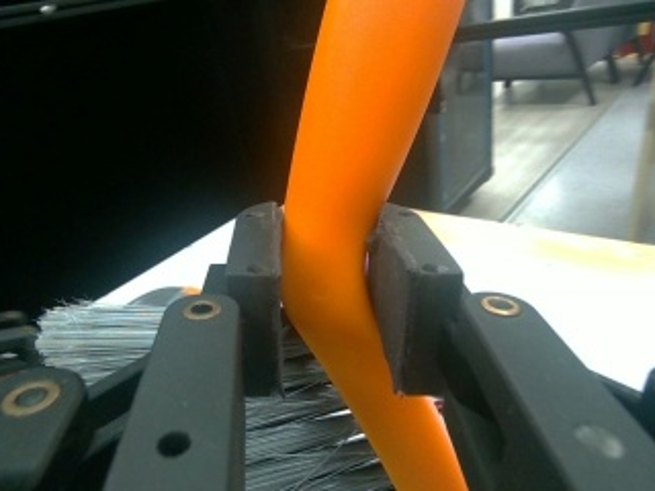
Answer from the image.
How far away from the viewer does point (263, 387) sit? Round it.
~0.08 m

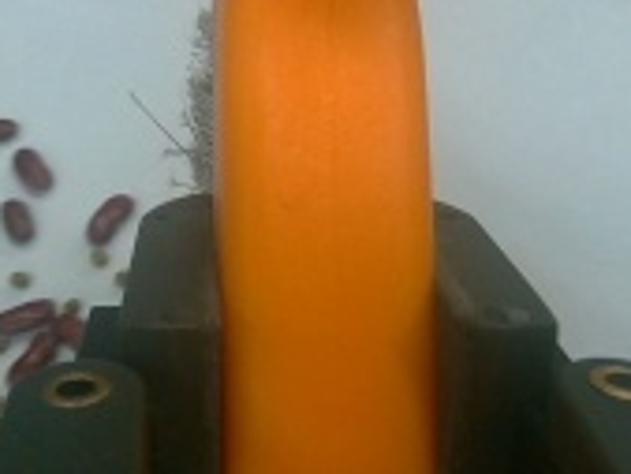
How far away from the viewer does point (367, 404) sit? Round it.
~0.07 m

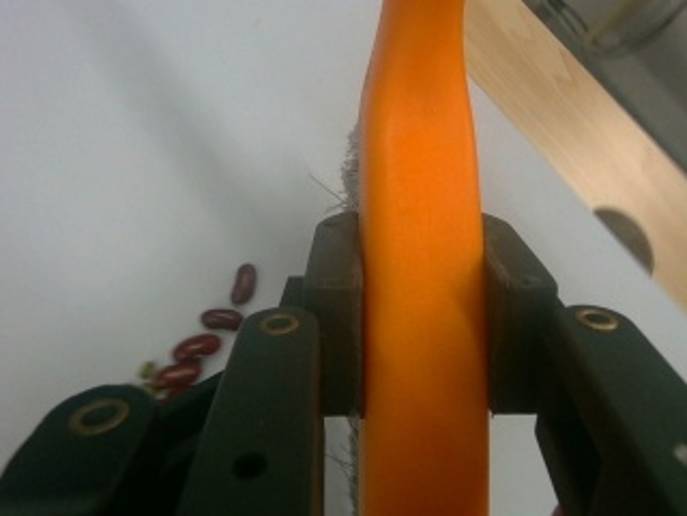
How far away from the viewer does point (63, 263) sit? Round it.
~0.16 m

